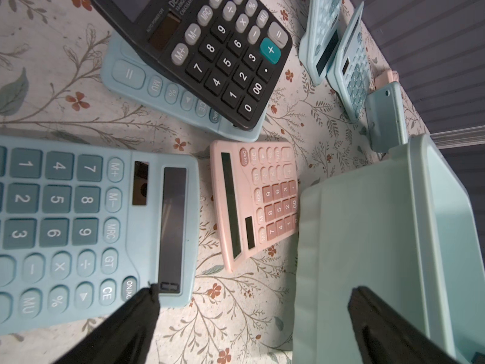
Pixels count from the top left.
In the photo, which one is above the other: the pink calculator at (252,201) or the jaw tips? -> the pink calculator at (252,201)
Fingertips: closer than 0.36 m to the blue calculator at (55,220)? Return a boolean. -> true
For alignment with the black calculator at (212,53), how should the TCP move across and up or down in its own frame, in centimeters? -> left by 3.3 cm, then up by 10.1 cm
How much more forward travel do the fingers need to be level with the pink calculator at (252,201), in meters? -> 0.135 m
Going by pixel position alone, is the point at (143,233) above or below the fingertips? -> above
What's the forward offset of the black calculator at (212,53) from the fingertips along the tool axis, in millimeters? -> 138 mm
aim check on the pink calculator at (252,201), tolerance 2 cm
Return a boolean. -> false
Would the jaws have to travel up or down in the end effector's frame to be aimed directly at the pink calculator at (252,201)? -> down
